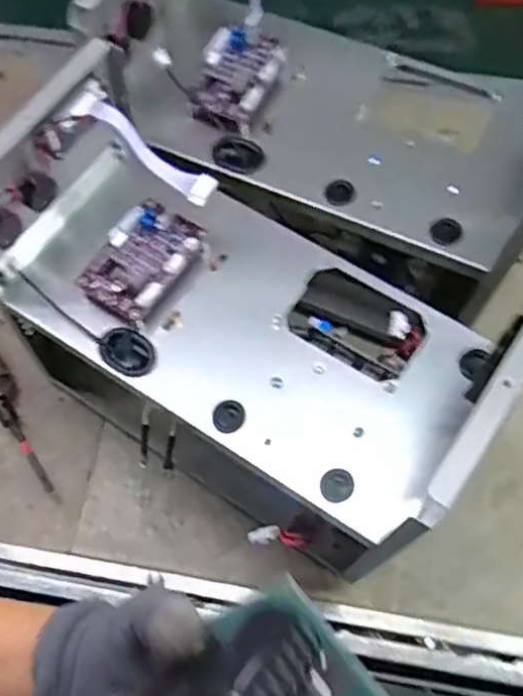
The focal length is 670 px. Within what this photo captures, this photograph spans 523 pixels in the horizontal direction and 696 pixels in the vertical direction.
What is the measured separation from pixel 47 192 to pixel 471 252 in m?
0.332

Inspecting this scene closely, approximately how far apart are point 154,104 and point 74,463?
1.134 ft

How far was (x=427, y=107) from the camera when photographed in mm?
617

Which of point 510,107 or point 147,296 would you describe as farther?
point 510,107

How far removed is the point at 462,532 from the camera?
0.617m

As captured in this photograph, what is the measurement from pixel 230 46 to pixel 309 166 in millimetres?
129

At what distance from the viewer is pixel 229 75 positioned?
1.956 ft

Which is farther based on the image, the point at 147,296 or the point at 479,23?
the point at 479,23

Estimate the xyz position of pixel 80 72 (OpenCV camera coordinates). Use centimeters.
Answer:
(-12.7, -19.0, 48.0)

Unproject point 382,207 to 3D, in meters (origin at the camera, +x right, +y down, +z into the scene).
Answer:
(0.096, -0.112, 0.568)

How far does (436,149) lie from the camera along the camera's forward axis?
596 mm

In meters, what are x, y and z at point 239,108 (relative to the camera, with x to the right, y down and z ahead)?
(-0.020, -0.195, 0.577)

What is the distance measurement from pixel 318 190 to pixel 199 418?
222 millimetres

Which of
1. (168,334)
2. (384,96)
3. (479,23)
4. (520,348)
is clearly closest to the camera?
(520,348)

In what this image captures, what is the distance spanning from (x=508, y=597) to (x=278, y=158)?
43.2 cm

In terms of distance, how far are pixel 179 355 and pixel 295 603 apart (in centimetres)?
26.7

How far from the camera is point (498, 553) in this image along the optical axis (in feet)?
1.997

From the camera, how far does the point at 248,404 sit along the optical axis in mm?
484

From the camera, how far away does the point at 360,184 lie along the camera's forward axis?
0.577 metres

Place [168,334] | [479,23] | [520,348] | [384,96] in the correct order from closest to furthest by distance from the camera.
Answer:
[520,348] → [168,334] → [384,96] → [479,23]

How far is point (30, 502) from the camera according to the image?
2.055 ft

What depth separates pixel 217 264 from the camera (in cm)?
53.6

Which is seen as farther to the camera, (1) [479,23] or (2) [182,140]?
(1) [479,23]
